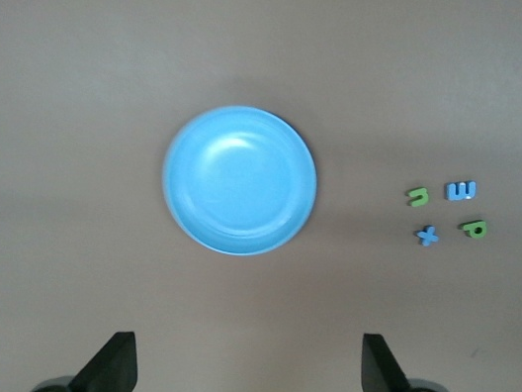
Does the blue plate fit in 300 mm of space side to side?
yes
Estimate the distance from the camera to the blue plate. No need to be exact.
524 mm
